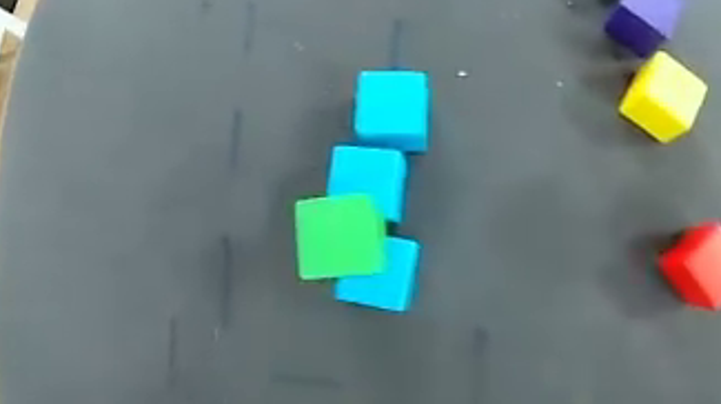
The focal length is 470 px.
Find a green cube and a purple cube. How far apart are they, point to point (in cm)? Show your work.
Green cube: pixel (338, 227), depth ≈ 16.7 cm
Purple cube: pixel (642, 21), depth ≈ 18.9 cm
Offset across the image ≈ 17.9 cm
Depth offset = 18.9 - 16.7 = 2.2 cm
Distance = sqrt(offset across the image^2 + depth offset^2) = sqrt(17.9^2 + 2.2^2) = 18.0 cm
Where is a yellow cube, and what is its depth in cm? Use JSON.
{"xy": [662, 103], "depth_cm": 18.6}
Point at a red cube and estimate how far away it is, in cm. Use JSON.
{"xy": [706, 265], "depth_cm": 18.4}
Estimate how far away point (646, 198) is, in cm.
21.6
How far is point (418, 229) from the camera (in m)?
0.224
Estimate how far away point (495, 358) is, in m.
0.219
